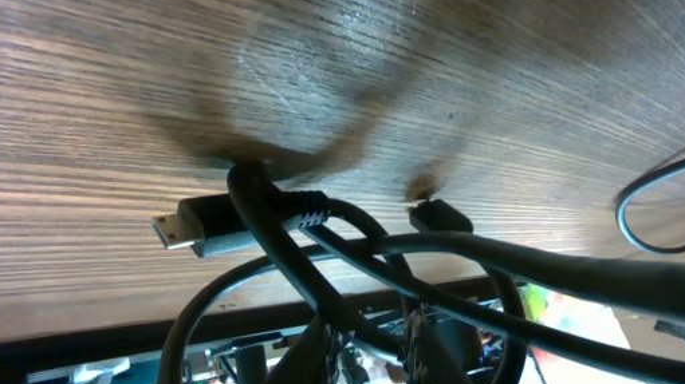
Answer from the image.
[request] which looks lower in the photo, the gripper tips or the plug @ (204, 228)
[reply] the gripper tips
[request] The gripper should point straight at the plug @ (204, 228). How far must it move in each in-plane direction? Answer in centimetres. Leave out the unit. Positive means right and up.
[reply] -3.9, +1.9
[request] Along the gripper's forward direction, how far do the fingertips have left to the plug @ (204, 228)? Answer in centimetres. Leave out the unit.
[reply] 1.5
